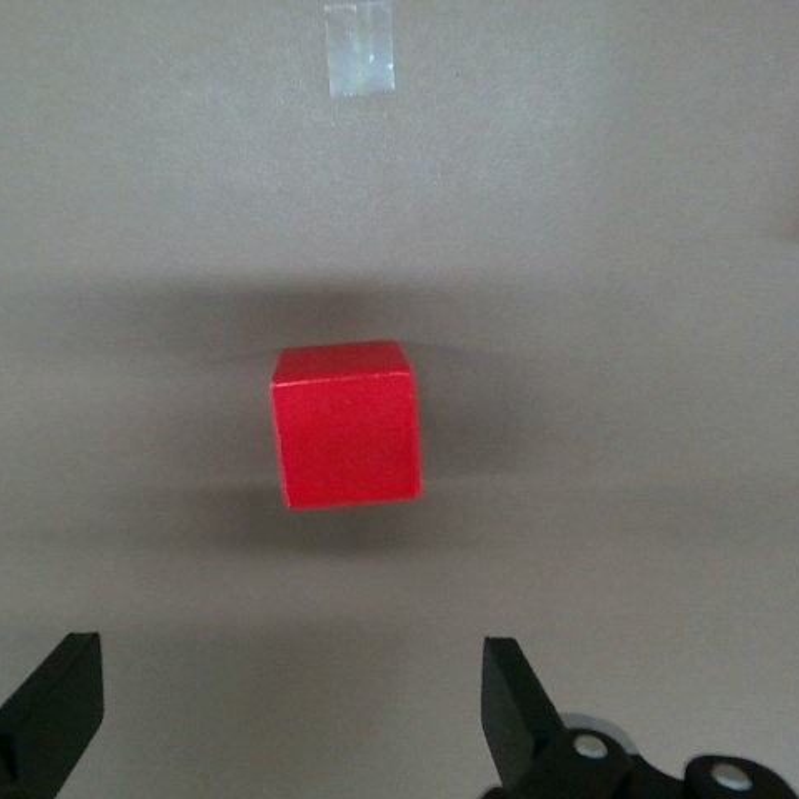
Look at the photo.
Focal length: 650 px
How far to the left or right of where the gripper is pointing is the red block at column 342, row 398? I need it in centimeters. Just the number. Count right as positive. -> 1.3
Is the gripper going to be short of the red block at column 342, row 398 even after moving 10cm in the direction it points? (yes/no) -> No
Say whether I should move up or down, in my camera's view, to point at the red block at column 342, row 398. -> up
